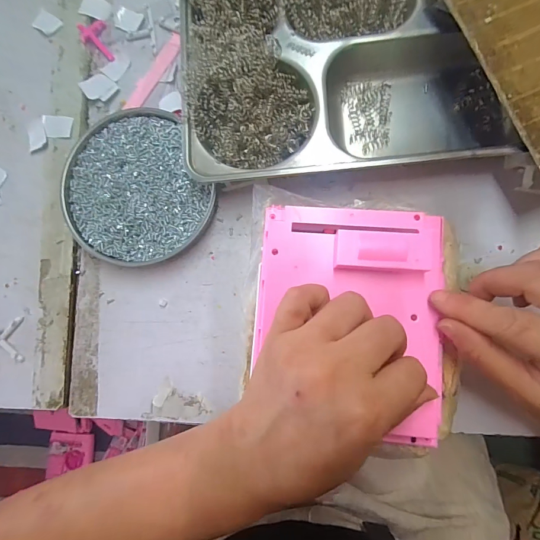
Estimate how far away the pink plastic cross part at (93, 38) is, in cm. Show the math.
Opposite edges: (97, 20), (109, 61)
Real span ~ 4.2 cm
Span in the image = sqrt((109 - 97)**2 + (61 - 20)**2) = 43 px
Focal length ~ 340 px
Depth = focal length * real span / span in the image = 340 * 4.2 / 43 = 33.2 cm
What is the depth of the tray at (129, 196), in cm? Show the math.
Opposite edges: (140, 107), (140, 266)
Real span ~ 14.1 cm
Span in the image = 266 - 107 = 159 px
Depth = focal length * real span / span in the image = 340 * 14.1 / 159 = 30.2 cm
